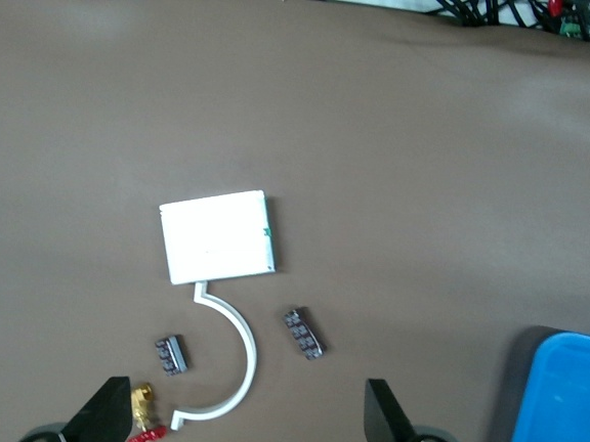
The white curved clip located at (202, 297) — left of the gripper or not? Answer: yes
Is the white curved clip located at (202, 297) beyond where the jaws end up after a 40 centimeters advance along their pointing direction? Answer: no
